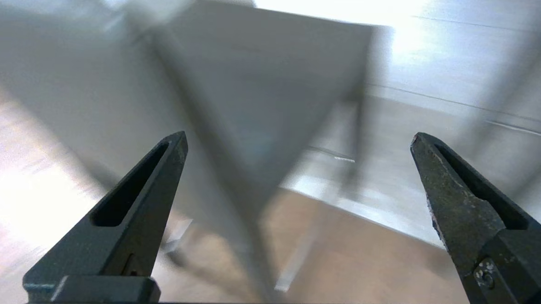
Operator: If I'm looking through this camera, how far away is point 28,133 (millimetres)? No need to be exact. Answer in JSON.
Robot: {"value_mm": 1333}
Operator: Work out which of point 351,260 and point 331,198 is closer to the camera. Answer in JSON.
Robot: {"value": "point 351,260"}
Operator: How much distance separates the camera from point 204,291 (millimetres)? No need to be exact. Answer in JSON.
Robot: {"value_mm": 804}
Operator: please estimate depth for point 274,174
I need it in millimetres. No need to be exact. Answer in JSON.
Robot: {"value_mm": 339}
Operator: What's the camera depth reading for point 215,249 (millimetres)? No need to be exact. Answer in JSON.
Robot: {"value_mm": 872}
